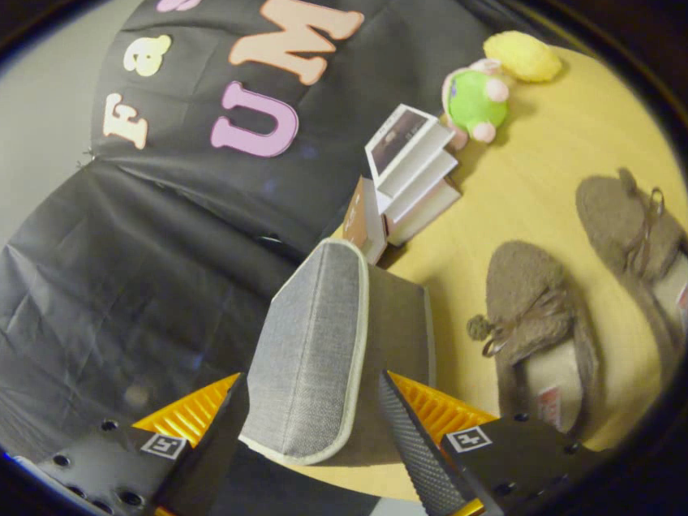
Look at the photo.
Q1. In the actual world, the point at (x=397, y=251) is how far from the point at (x=491, y=248) in millimetres?
A1. Approximately 202mm.

Q2. Find the distance between the point at (x=397, y=251) and the camera. (in millimetres)
A2. Somewhere near 487mm.

Q3. Can you measure the point at (x=247, y=245) to the point at (x=307, y=332) in millimetres?
A3. Best guess: 896mm.

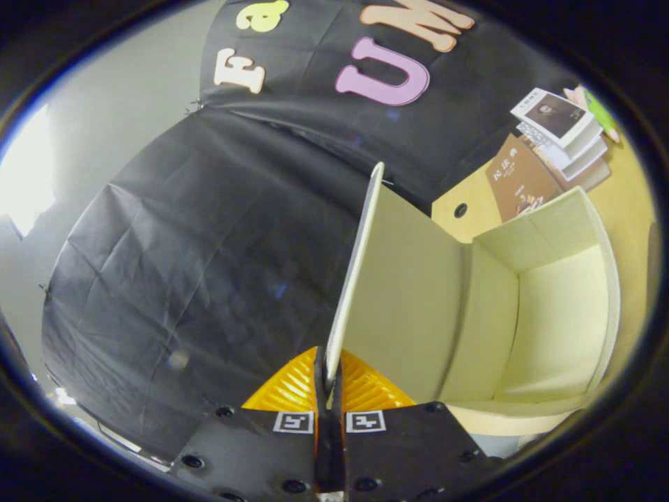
Q4. In the actual world, the point at (x=235, y=195) is how far from the point at (x=311, y=383) in millimetres?
A4. Approximately 819mm.

Q5. Find the distance between the point at (x=196, y=150) and the camera. (in millimetres)
A5. Somewhere near 783mm.

Q6. Can you measure the point at (x=189, y=171) to the point at (x=145, y=267) in millimetres?
A6. Best guess: 470mm.

